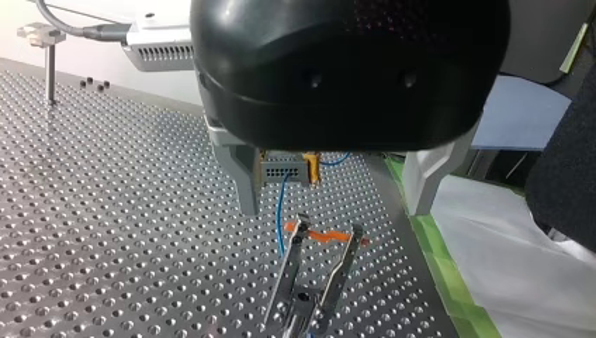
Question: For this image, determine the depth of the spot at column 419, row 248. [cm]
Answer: 54.2 cm

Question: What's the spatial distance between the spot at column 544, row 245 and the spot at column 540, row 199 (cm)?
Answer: 12.9 cm

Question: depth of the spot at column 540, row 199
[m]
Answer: 0.818 m

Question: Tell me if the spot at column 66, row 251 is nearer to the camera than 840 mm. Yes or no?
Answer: Yes

